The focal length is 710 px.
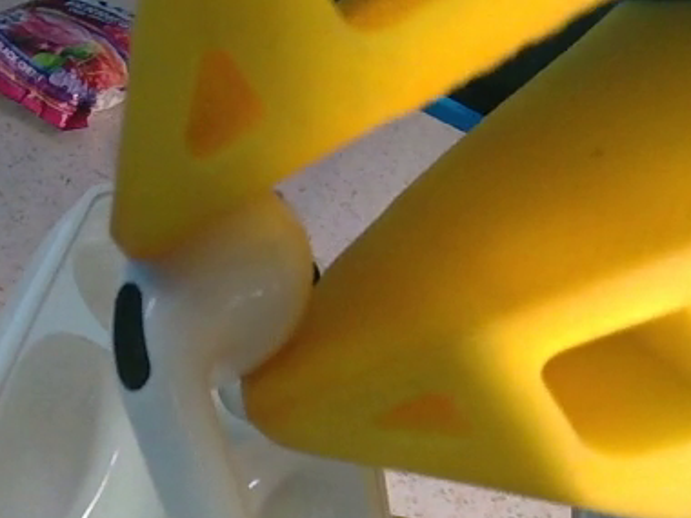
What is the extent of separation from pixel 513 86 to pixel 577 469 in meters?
0.717

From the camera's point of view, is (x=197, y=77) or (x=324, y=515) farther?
(x=324, y=515)

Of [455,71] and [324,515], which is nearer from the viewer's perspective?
[455,71]

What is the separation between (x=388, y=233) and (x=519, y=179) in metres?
0.012

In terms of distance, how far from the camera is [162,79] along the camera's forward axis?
40mm

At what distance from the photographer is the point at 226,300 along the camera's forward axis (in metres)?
0.050

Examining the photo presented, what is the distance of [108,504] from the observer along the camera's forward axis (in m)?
0.060

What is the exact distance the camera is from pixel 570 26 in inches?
26.74

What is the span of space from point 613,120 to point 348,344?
0.085 ft

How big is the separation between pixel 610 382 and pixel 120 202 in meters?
0.038

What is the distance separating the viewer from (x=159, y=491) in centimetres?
4.9

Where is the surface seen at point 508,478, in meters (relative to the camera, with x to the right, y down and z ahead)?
(0.012, 0.016, 0.053)

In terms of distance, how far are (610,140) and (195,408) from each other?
3.5 centimetres

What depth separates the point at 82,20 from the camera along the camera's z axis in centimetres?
48.2

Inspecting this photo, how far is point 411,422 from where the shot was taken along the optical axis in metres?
0.051

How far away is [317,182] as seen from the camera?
537mm

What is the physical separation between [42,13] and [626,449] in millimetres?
513

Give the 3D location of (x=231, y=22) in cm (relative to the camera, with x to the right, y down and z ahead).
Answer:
(-0.6, -1.3, 3.9)

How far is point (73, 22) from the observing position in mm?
476

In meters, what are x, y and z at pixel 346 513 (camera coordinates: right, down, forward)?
(0.000, 0.025, 0.067)
